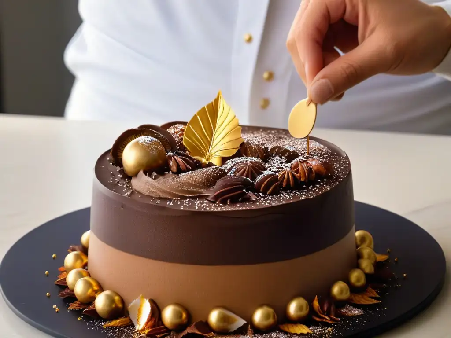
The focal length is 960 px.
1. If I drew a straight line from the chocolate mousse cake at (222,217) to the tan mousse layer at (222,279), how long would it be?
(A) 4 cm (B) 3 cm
A
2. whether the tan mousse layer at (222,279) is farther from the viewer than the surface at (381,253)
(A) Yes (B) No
B
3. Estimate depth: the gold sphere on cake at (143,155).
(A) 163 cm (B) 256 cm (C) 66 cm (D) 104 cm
C
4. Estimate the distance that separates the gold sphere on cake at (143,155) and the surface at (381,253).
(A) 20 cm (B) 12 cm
A
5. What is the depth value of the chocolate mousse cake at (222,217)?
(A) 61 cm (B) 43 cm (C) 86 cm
A
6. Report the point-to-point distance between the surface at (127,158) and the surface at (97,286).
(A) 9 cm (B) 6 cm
A
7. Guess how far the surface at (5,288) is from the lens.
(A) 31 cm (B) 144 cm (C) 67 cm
C
